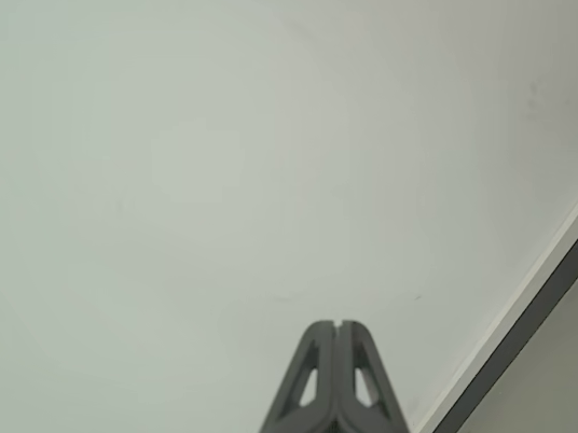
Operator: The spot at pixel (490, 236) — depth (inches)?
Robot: 27.1 in
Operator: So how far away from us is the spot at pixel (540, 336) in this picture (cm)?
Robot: 74.0 cm
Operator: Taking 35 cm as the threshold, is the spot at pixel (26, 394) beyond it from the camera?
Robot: yes
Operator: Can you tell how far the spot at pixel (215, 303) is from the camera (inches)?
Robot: 28.9 in
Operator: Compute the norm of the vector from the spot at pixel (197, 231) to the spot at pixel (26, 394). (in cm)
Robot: 39.5 cm
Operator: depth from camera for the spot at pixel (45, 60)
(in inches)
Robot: 24.0 in
